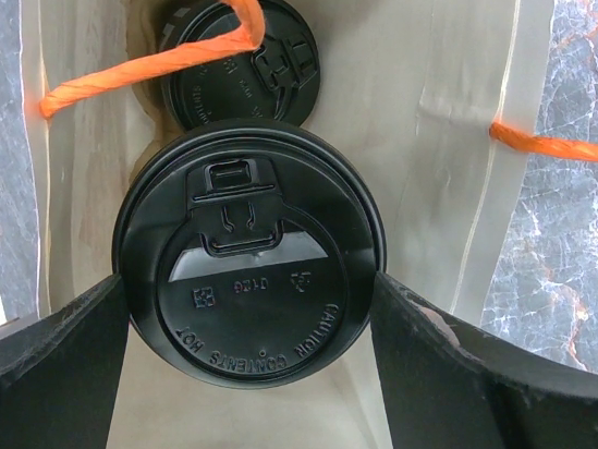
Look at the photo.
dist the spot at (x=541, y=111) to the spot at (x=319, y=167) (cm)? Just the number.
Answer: 22.4
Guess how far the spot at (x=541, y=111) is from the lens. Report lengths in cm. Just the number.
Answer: 30.3
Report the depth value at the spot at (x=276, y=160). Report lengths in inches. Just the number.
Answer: 5.3
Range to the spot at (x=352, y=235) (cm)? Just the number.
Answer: 14.2
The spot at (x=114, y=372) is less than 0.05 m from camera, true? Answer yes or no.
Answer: No.
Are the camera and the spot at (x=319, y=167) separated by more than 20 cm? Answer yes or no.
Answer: No.
